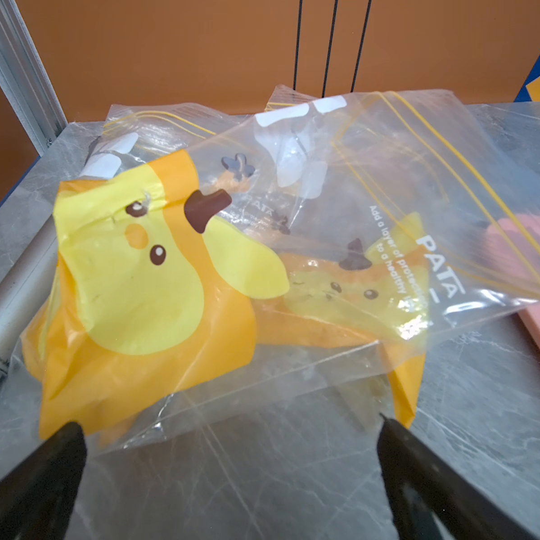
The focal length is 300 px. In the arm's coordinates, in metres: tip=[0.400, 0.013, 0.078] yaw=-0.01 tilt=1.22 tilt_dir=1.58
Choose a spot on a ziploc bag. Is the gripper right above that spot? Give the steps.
Ziploc bag: at (213, 244)
Where the gripper would land: (239, 479)
Offset right in the image ≈ -0.008 m
Offset up in the image ≈ 0.071 m
Image right, in the arm's axes = (cos(yaw), sin(yaw)) = (cos(-0.01), sin(-0.01)) = (1.000, -0.010)
Image up, in the arm's axes = (-sin(yaw), cos(yaw)) = (0.010, 1.000)
Move = offset right * image right + offset up * image up = -0.008 * (1.000, -0.010) + 0.071 * (0.010, 1.000) = (-0.007, 0.071) m
New position = tip + move = (0.400, 0.013) + (-0.007, 0.071) = (0.393, 0.084) m
Distance to move = sqrt((-0.007)^2 + 0.071^2) = 0.071 m
Lined up (within 0.02 m)? 0.071 >= 0.02, so no
